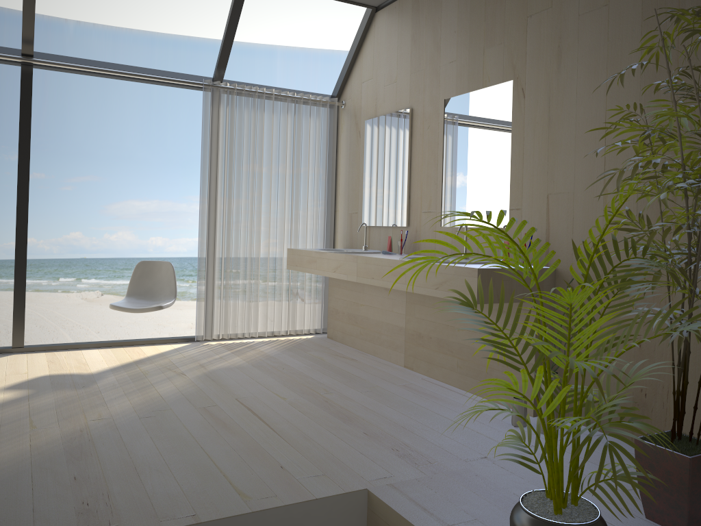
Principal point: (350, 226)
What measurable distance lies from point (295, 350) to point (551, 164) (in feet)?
8.02

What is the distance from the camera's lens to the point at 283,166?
202 inches

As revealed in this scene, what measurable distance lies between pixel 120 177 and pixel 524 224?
14.0 metres

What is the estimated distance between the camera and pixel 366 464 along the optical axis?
8.03 ft

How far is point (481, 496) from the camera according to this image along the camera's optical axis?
2174 mm

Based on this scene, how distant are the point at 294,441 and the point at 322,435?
0.15 metres

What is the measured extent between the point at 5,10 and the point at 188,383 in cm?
1282

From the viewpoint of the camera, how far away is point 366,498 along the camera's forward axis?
2208mm

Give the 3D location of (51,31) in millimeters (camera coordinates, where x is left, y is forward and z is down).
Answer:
(6714, 13584, -4379)

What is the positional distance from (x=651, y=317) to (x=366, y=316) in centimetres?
233

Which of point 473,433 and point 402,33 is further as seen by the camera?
point 402,33

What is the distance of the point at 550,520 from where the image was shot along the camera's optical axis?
156 cm

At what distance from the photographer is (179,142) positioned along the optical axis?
14.7 metres

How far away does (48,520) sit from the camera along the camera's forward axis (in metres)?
1.91

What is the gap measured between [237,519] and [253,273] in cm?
316

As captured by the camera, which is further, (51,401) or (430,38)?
(430,38)

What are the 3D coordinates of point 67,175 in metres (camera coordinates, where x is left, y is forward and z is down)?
(6.43, 13.77, -1.16)

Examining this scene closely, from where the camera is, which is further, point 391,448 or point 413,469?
point 391,448

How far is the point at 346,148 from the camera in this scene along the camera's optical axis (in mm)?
5327

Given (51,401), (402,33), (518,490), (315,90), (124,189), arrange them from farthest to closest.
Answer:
(315,90)
(124,189)
(402,33)
(51,401)
(518,490)

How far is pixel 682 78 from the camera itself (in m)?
2.62

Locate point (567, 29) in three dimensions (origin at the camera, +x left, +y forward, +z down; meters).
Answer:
(-1.14, 3.18, -1.04)

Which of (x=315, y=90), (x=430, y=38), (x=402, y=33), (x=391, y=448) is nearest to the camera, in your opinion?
(x=391, y=448)
